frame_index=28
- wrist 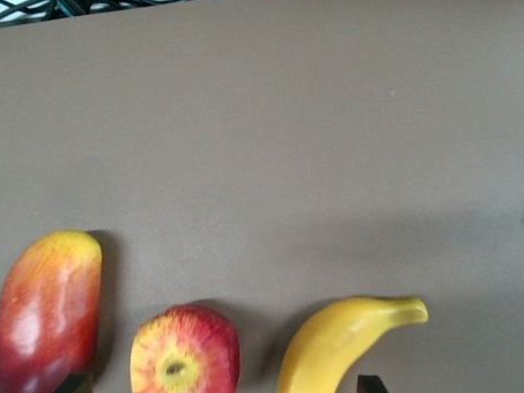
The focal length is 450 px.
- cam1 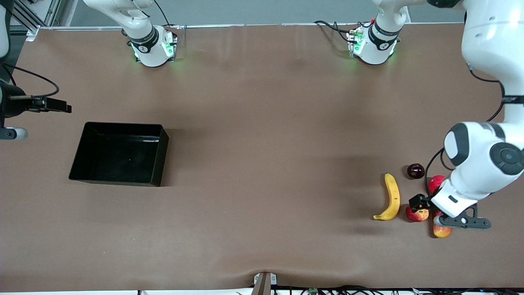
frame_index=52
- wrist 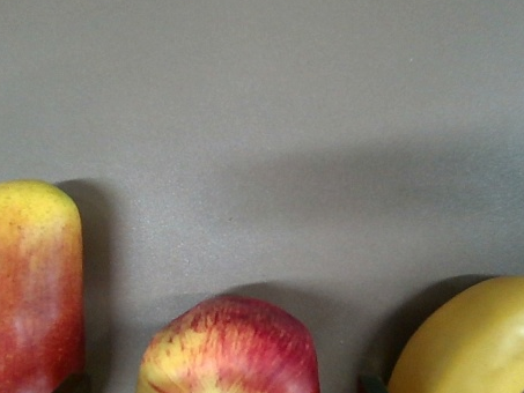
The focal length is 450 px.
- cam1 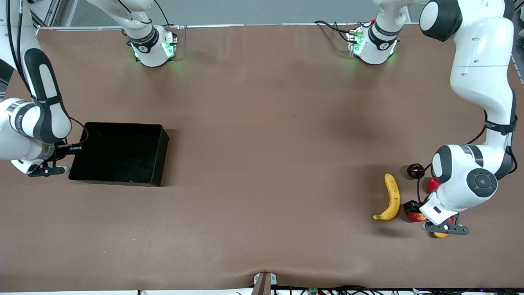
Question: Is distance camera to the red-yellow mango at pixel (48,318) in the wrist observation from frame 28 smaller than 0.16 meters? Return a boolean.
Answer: false

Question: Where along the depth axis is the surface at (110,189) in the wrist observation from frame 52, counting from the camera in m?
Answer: 0.203

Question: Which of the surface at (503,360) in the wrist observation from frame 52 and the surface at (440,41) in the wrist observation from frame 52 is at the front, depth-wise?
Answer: surface at (503,360) in the wrist observation from frame 52

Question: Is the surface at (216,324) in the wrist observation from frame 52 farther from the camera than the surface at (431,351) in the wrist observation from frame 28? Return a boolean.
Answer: false

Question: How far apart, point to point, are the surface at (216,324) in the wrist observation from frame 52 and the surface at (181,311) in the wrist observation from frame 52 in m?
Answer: 0.061

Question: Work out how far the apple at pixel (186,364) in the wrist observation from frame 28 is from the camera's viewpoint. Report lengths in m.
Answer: 0.252

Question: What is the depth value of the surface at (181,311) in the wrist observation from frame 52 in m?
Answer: 0.199

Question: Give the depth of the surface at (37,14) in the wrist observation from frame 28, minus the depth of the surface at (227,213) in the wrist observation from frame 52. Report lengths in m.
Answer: 0.163

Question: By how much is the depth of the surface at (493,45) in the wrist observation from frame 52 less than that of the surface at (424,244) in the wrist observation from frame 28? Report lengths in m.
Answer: 0.122

